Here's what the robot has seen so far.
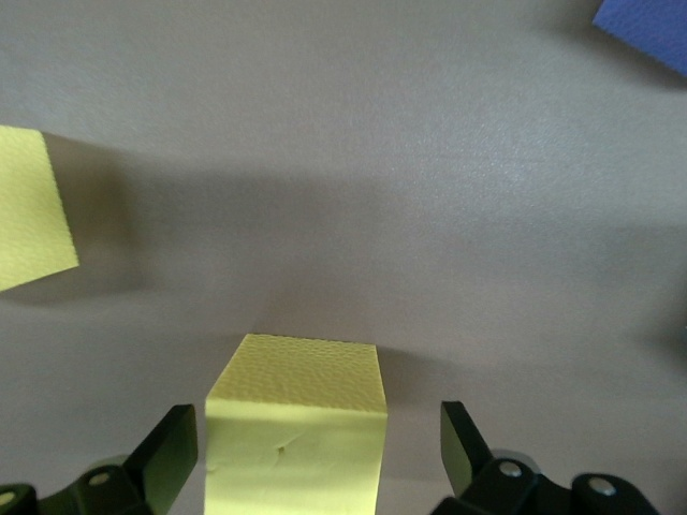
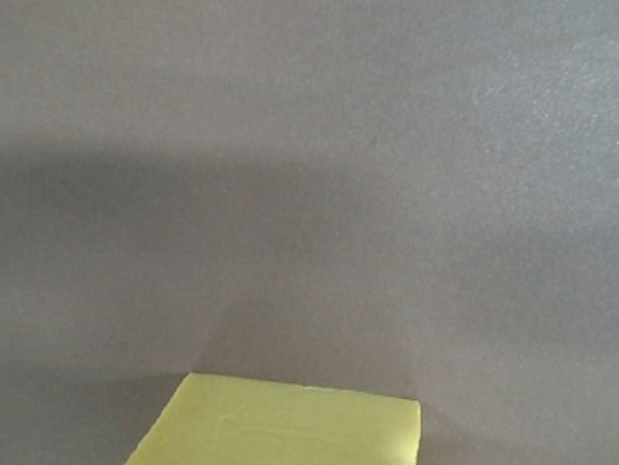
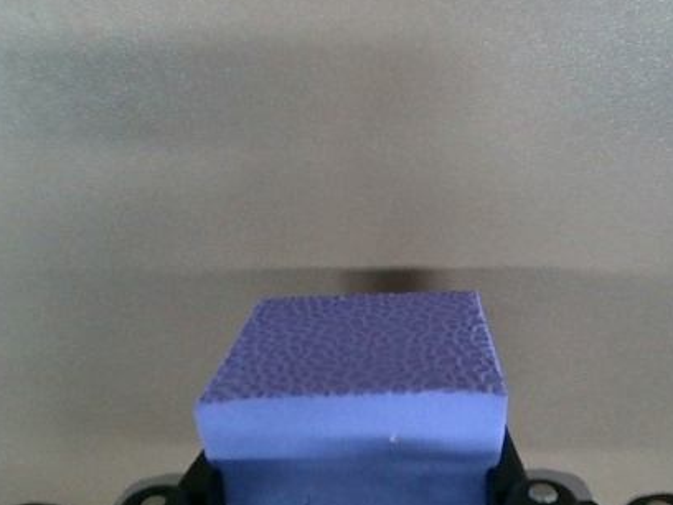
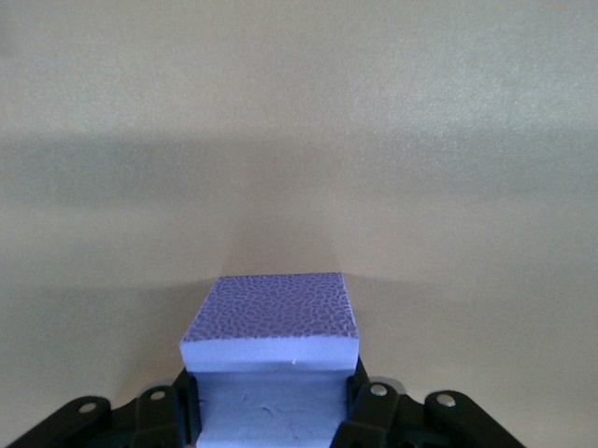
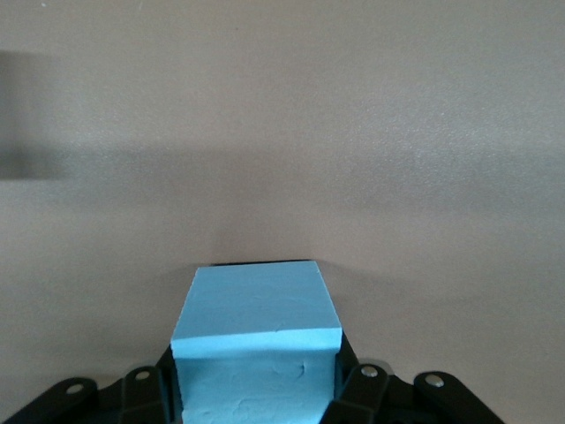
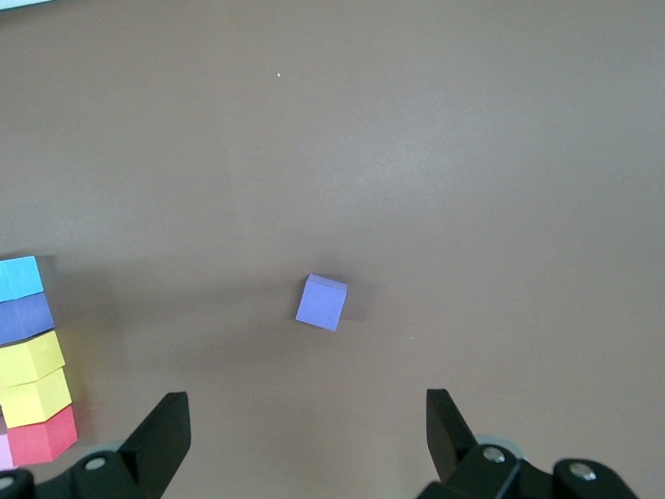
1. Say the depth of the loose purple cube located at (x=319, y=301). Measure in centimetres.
57.3cm
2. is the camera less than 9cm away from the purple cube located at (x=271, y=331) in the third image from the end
no
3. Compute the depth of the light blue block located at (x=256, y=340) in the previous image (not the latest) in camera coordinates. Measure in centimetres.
12.1cm
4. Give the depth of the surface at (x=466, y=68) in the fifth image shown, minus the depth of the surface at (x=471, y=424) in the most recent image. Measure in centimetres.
-47.9cm
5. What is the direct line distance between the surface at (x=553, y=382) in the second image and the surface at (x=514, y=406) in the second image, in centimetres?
1.2cm
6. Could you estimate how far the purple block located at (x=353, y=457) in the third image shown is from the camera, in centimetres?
13.0cm
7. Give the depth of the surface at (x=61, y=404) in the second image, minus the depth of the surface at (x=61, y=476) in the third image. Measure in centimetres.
-6.6cm
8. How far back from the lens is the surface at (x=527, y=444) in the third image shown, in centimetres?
21.6cm
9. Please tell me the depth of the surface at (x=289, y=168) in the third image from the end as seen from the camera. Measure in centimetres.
16.3cm
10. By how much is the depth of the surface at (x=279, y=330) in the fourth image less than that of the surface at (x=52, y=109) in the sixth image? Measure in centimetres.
49.3cm
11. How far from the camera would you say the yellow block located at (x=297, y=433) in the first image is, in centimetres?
12.7cm
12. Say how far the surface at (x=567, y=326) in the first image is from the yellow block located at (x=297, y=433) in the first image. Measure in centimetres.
13.2cm
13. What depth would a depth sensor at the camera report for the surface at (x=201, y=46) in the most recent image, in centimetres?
59.4cm
